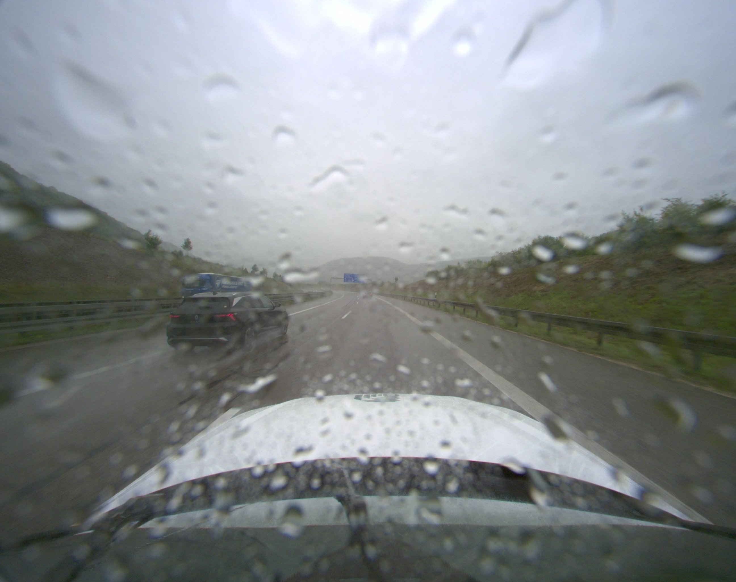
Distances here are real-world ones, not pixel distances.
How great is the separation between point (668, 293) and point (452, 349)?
856 centimetres

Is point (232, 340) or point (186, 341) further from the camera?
point (232, 340)

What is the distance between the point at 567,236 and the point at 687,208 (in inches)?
333

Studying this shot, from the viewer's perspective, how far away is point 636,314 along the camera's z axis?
948cm

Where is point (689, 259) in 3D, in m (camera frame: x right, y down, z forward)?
(12.16, -1.12, 10.59)

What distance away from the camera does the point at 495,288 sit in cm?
2313

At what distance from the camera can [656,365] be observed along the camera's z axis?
5.28 meters

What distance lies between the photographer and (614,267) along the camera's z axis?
1405 centimetres

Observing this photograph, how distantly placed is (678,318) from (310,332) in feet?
37.7

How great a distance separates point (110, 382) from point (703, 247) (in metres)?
18.7

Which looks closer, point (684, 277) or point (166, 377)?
point (166, 377)

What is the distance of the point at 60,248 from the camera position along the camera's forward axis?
134 ft

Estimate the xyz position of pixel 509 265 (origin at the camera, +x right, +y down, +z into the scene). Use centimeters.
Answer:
(1416, -247, 2852)

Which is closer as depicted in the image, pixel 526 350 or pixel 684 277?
pixel 526 350

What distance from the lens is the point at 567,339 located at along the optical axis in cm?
802

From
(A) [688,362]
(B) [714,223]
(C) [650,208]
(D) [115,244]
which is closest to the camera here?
(A) [688,362]

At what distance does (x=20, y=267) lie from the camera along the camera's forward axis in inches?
1212

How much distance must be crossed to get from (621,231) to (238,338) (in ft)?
64.0

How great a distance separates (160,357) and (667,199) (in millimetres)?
21576

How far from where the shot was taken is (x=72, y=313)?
36.9 feet

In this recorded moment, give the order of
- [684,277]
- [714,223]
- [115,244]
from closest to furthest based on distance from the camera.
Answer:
[684,277] → [714,223] → [115,244]

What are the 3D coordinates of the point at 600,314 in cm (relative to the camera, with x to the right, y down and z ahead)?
(885, 95, 1075)

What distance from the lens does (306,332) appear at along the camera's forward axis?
1053 centimetres
